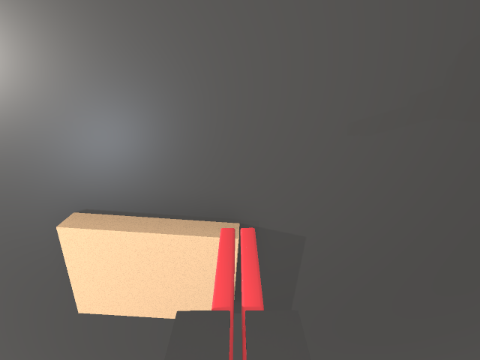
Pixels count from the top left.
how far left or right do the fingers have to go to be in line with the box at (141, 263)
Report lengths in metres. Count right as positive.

-0.103

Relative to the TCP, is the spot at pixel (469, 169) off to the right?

yes

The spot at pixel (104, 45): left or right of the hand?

left

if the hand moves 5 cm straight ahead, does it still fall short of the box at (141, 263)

yes

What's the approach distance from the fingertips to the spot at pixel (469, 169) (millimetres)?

121

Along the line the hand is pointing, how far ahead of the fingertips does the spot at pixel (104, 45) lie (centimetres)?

12.7

